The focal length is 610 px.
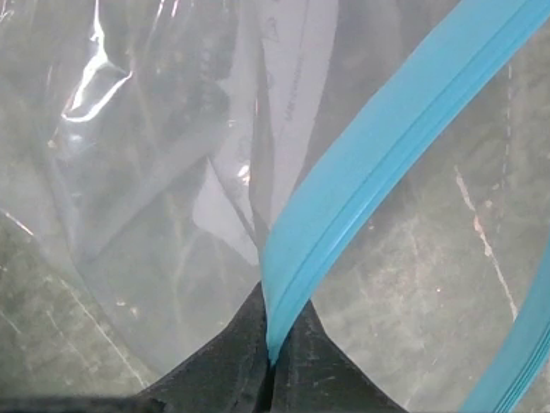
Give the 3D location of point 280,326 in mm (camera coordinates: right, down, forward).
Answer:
(1, 21, 107)

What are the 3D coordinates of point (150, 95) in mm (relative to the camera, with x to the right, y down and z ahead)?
(-62, -55, 311)

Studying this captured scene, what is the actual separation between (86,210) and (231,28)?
12.5cm

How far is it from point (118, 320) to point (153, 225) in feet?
0.21

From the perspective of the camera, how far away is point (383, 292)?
1.042 ft

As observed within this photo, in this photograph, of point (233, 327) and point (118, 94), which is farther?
point (118, 94)

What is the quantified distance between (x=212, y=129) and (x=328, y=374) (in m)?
0.23

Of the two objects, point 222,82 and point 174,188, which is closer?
point 222,82

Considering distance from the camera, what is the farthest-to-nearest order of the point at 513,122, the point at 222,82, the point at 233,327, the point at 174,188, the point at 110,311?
the point at 110,311
the point at 174,188
the point at 222,82
the point at 513,122
the point at 233,327

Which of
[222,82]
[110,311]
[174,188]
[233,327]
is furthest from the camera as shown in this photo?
[110,311]

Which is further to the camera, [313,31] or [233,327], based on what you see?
[313,31]

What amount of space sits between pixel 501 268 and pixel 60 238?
0.24m

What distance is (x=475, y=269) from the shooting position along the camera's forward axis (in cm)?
30.5

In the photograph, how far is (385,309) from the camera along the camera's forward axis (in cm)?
32.0

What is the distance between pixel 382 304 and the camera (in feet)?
1.05

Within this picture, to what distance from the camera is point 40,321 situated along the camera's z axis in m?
0.36

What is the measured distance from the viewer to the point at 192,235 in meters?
0.33

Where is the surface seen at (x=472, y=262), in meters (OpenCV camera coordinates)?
(0.101, 0.028, 0.304)

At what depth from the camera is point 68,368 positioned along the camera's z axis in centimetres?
36.9

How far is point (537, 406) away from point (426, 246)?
11.0cm

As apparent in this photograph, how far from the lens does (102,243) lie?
1.117 ft

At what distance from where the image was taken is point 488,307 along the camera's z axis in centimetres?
30.9

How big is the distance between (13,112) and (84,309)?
11.5cm
